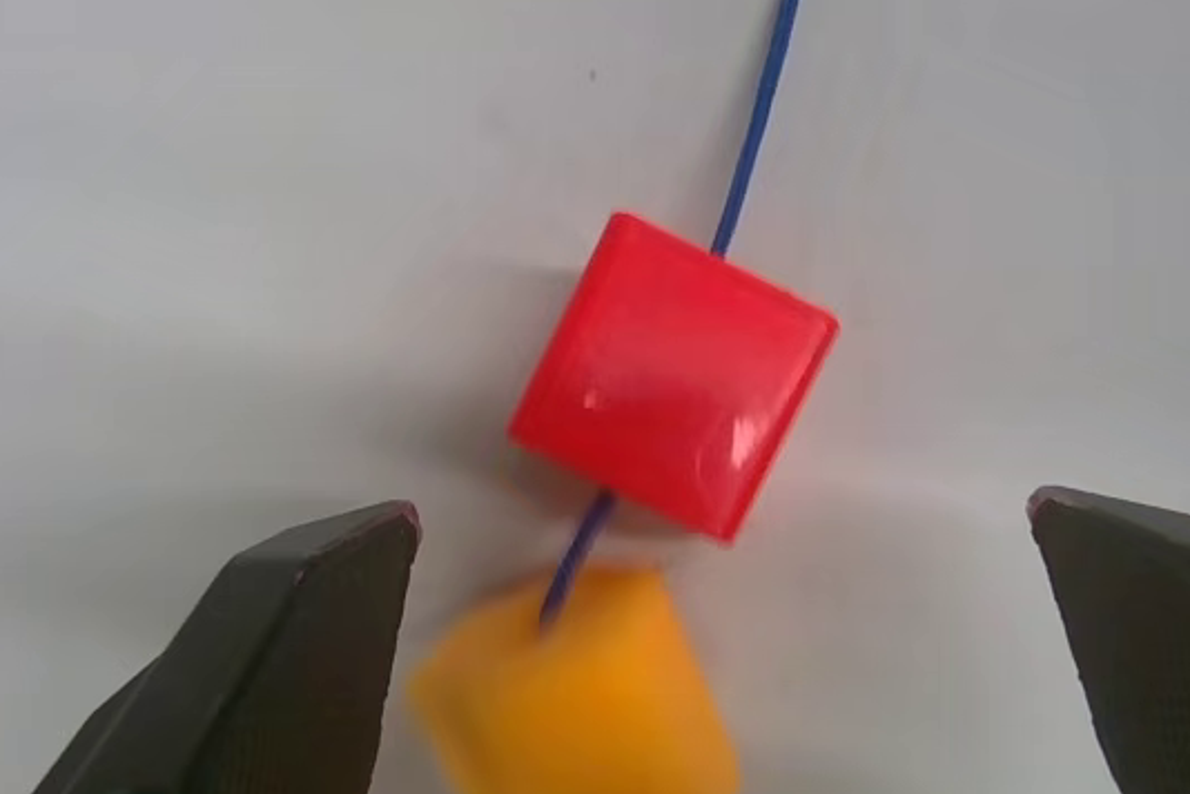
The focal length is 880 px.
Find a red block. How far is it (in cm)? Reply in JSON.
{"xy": [674, 373], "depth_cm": 9.5}
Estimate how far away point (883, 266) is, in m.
0.122
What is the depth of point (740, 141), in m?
0.122
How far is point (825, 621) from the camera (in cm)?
11.9
